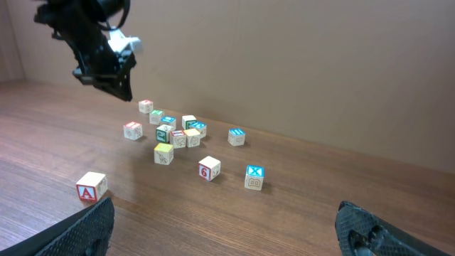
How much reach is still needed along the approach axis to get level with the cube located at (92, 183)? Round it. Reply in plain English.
About 8in along the axis.
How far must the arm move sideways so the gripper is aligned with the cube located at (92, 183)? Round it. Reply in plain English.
Approximately 8in left.
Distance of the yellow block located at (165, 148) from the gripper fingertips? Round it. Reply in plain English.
Close to 15in.
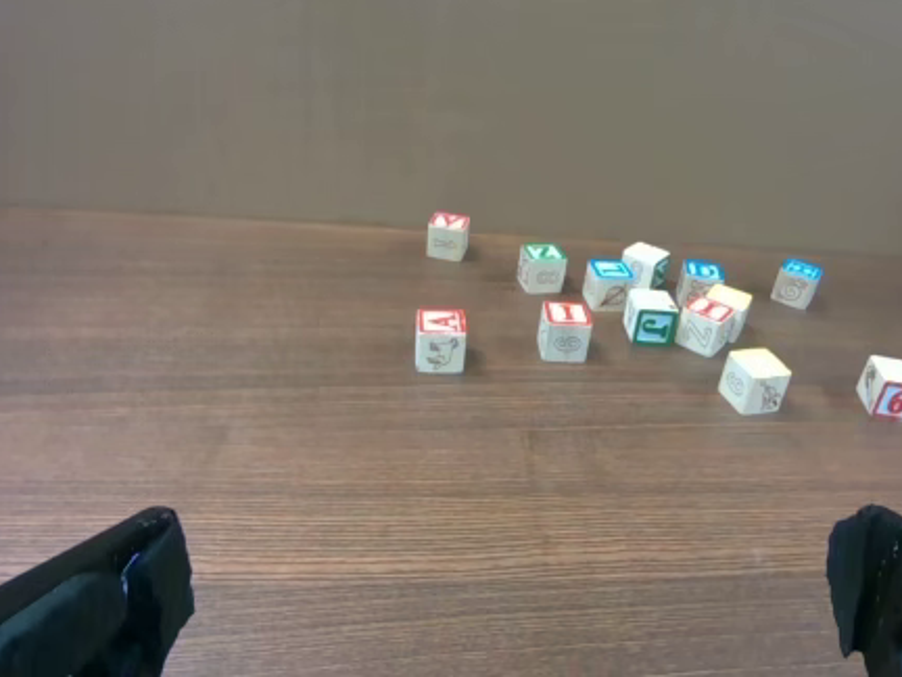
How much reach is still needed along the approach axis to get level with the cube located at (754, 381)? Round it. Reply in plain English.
About 11in along the axis.
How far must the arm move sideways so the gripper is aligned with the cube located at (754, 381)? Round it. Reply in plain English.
Approximately 6in right.
